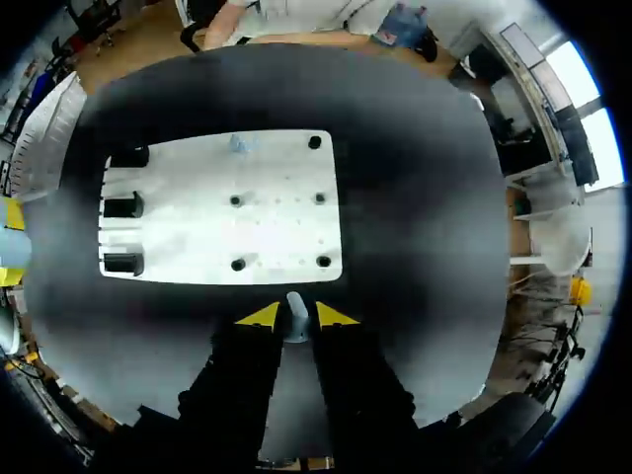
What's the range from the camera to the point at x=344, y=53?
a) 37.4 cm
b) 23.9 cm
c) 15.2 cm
b
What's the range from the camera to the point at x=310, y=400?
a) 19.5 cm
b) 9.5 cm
a
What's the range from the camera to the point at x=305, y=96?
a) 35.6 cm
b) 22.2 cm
b
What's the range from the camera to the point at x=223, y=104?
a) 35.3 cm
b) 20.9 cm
b
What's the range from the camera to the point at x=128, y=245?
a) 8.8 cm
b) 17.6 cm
b
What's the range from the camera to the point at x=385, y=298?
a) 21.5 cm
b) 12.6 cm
a
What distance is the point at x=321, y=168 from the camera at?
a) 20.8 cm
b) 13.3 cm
a
